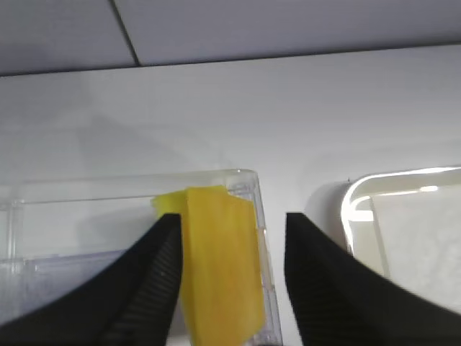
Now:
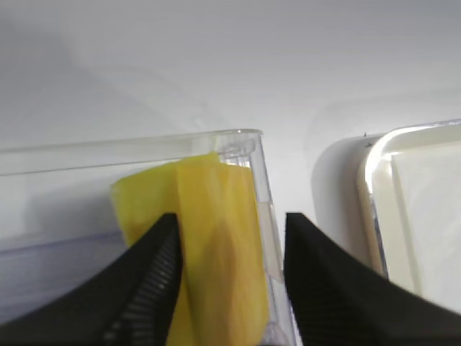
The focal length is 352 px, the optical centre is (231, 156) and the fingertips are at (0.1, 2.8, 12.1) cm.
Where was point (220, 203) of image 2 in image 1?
[222, 224]
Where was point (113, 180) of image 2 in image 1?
[149, 207]
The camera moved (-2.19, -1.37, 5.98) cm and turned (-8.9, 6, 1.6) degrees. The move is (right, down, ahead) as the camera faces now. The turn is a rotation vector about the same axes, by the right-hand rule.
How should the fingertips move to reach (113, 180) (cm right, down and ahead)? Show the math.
Same point in image 1: (149, 207)
Lens distortion: small
With the camera's turn undone = (149, 207) rotated by (8.9, -6, -1.6) degrees = (111, 155)
Shift in y = 155 - 180 = -25 px
Pixels from centre = 155 - 156 = -1 px
Depth = (focal length * move down - pixels from centre * move ahead) / shift = (352 * (-1.37) - (-1) * 5.98) / (-25) = (-482.24 - (-5.98)) / (-25) = -476.26 / (-25) = 19.1 cm
Right of the camera = (x - centre x) * depth / focal length = (113 - 231) * 19.1 / 352 = -6.4 cm
Down from the camera = (y - centre y) * depth / focal length = (180 - 156) * 19.1 / 352 = 1.3 cm
From the fingertips = (right, down, depth) - fingertips = (-6.4, 1.3, 19.1) - (0.1, 2.8, 12.1) = (-6.5, -1.5, 7.0) cm
If I closed now, would that point be between the fingertips? no
